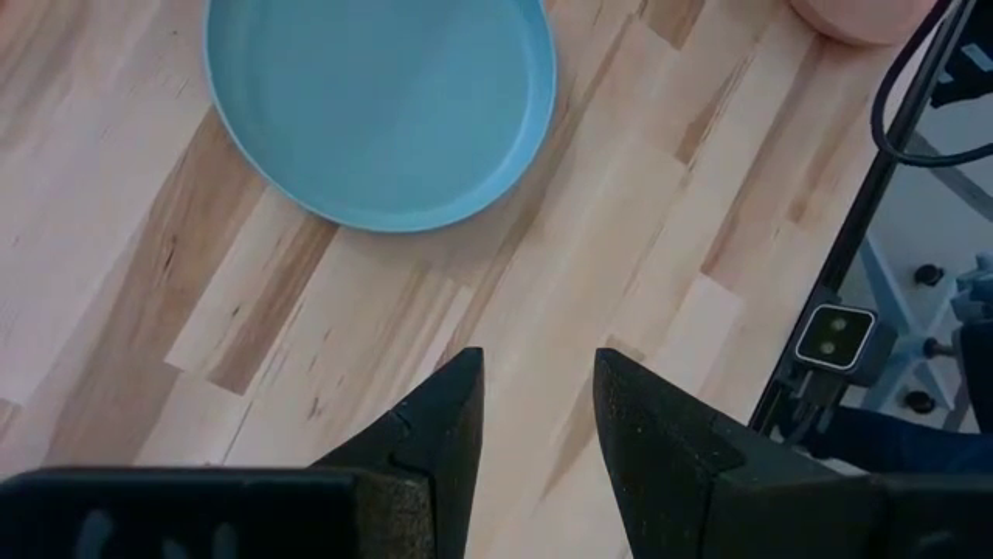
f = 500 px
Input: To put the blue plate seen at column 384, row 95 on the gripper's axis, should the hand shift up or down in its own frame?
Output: up
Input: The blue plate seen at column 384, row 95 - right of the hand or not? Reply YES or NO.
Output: NO
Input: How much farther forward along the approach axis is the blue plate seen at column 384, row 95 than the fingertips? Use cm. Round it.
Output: 21 cm
